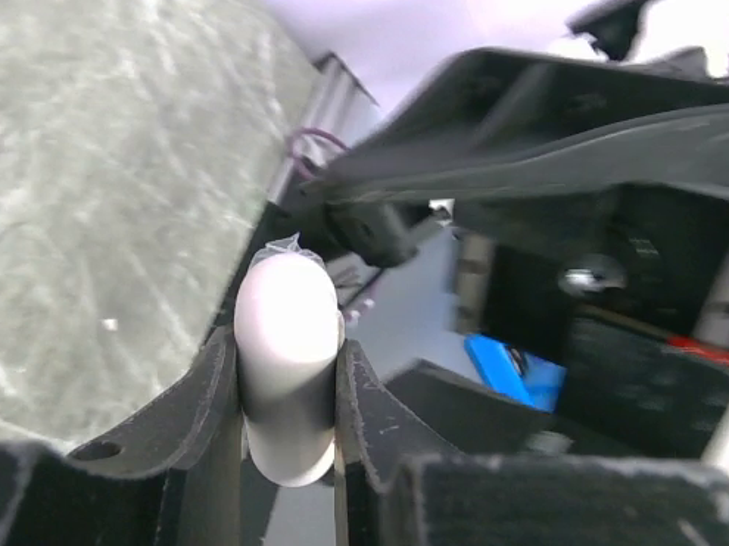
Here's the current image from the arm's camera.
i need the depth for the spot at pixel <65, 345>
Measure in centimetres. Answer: 36.6 cm.
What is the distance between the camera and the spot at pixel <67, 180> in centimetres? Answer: 39.7 cm.
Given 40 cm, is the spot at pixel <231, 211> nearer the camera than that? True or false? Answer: False.
